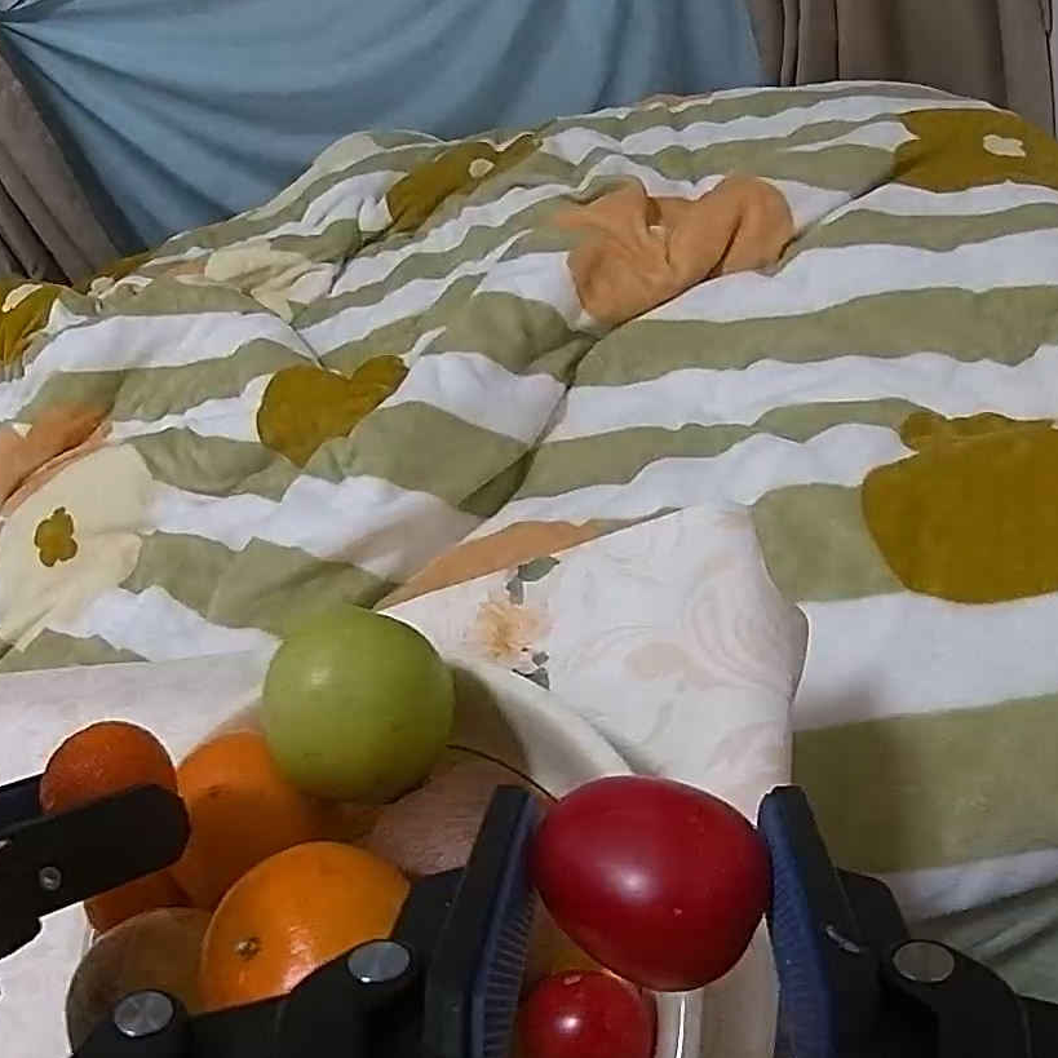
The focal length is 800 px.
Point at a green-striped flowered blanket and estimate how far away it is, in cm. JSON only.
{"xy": [853, 315], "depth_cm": 59.2}
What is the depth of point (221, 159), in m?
1.199
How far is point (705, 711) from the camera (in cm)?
22.2
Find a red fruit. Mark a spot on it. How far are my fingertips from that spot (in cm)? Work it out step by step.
Where the fingertips would meet: at (651, 832), depth ≈ 12.9 cm
Red fruit: at (653, 875), depth ≈ 10.0 cm
Forward = object depth − fingertip depth = 10.0 − 12.9 = -2.9 cm
Right of the fingertips ≈ 0.0 cm
Down from the fingertips ≈ -0.2 cm
Distance = √(forward² + right² + down²) = √((-2.9)² + 0.0² + (-0.2)²) = 2.9 cm
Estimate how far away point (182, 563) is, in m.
0.623
